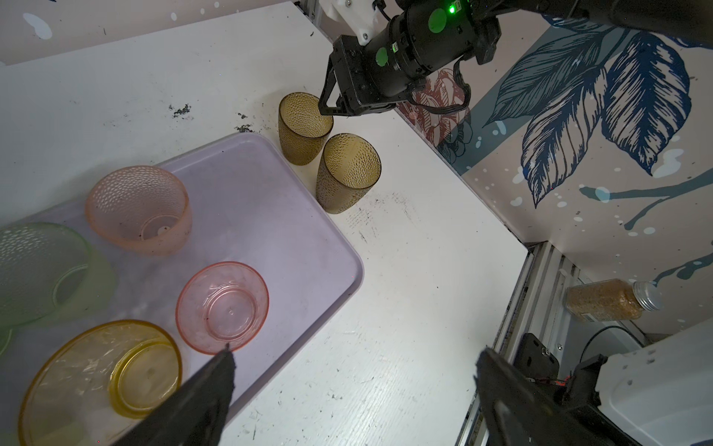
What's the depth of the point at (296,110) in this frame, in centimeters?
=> approximately 36.7 centimeters
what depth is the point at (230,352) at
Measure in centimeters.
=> approximately 9.1 centimeters
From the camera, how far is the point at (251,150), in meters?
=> approximately 0.372 meters
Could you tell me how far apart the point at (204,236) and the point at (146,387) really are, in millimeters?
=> approximately 147 millimeters
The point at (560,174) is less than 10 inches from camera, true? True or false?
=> false
